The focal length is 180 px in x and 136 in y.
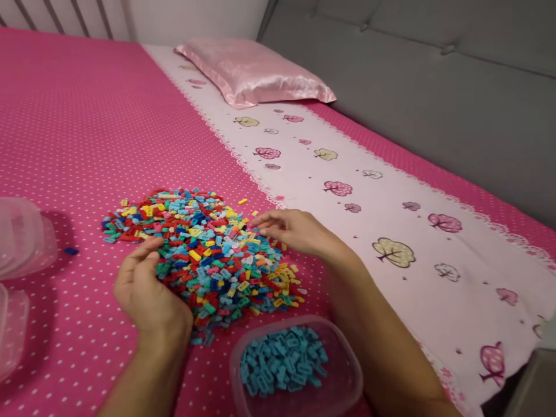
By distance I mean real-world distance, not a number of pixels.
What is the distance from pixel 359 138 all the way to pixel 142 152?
700mm

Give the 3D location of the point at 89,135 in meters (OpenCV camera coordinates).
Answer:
(-0.414, -0.217, 0.335)

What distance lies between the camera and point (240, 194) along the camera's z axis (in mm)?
361

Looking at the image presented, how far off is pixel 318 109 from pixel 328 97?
0.110 m

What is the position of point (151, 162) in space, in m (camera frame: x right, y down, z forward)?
(-0.266, -0.129, 0.343)

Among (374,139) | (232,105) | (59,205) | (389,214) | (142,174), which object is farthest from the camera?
(374,139)

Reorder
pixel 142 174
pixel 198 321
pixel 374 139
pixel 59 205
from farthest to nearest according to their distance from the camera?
pixel 374 139
pixel 142 174
pixel 59 205
pixel 198 321

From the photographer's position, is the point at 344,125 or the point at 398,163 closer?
the point at 398,163

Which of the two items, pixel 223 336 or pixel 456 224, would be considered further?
pixel 456 224

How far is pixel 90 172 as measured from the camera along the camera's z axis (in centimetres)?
27.7

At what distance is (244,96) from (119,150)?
547 millimetres

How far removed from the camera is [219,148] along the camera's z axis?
45.5 centimetres

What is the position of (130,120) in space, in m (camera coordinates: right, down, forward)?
(-0.379, -0.302, 0.413)

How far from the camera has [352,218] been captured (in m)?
0.427

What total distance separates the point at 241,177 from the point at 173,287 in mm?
300

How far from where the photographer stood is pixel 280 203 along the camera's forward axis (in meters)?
0.386

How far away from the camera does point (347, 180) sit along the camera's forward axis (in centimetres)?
53.1

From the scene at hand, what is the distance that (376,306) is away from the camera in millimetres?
208

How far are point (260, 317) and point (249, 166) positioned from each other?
1.276ft

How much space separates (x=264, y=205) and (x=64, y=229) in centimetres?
31.8

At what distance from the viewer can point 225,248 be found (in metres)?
0.224

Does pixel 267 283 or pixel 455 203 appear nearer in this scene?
pixel 267 283

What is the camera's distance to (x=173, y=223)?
242 millimetres
